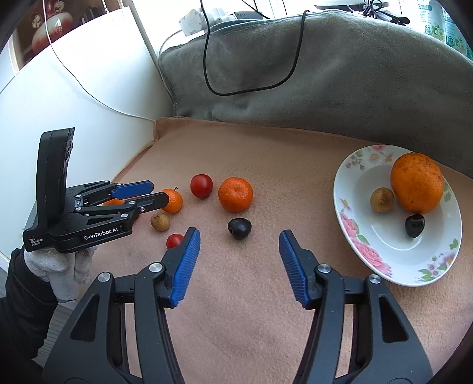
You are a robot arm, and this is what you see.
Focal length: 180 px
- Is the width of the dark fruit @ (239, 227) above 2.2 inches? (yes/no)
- no
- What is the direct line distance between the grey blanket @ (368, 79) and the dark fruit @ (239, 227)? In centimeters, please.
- ~22.6 centimeters
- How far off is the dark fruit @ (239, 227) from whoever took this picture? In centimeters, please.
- About 18.4 centimeters from the camera.
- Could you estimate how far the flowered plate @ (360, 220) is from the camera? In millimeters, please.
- 148 millimeters or so.
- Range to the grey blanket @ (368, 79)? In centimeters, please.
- Around 13.9 centimeters.
